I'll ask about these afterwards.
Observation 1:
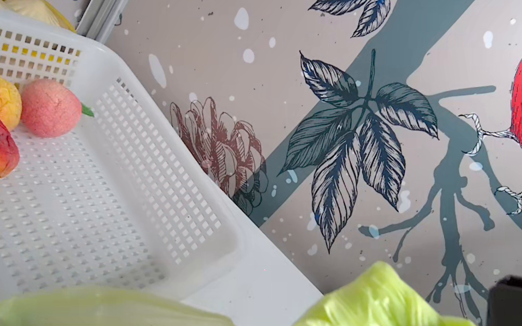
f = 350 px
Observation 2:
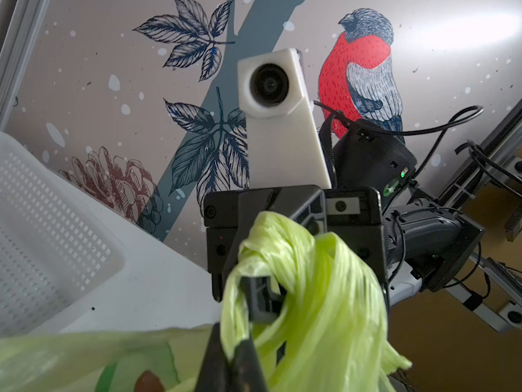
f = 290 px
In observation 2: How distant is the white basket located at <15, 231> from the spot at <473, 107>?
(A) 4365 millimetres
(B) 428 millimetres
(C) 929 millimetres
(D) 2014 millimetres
C
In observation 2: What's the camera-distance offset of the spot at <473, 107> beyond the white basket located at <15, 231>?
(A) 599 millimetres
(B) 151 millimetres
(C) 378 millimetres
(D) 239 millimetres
D
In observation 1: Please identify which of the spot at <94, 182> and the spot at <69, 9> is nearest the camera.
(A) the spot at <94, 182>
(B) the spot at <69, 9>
A
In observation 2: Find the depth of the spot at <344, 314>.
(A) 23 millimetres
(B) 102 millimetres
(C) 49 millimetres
B
